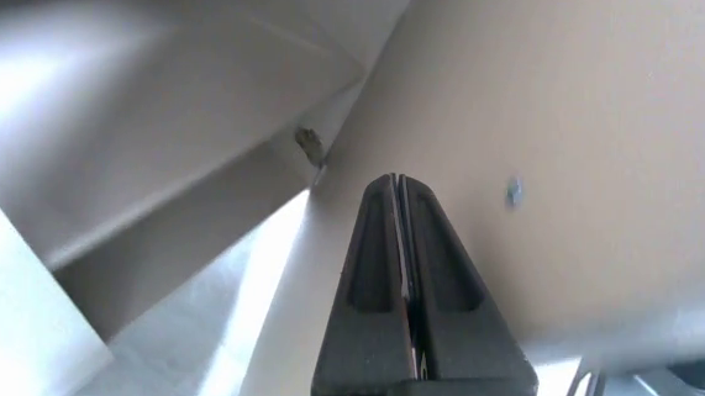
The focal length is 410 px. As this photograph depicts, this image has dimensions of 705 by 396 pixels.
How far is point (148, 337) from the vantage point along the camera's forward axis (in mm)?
657

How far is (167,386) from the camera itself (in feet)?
2.070

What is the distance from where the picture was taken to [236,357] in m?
0.690

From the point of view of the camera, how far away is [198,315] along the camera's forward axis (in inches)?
27.47

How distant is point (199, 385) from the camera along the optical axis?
2.136ft

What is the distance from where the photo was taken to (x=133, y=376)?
2.044 feet

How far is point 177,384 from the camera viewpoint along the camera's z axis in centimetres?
63.7

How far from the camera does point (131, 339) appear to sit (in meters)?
0.646

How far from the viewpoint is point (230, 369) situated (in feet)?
2.227
